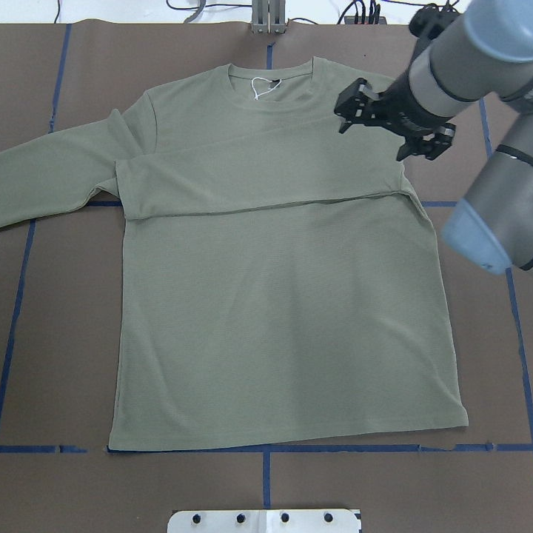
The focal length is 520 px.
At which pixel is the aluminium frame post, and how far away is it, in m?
(268, 16), 0.992 m
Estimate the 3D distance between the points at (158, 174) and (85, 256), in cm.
18.6
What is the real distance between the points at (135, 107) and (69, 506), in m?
0.67
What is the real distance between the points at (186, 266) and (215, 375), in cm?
18.6
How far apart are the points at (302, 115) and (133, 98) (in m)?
0.32
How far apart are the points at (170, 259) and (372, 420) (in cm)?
40.9
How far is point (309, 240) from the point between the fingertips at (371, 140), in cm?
21.0
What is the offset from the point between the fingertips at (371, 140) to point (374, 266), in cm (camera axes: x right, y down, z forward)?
2.5, 17.8, 12.4
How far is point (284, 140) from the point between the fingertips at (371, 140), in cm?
24.7
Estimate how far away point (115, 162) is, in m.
0.91
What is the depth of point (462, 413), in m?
0.77
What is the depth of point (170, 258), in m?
0.86
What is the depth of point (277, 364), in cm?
80.0
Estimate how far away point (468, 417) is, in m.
0.77
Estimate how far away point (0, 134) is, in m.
0.94
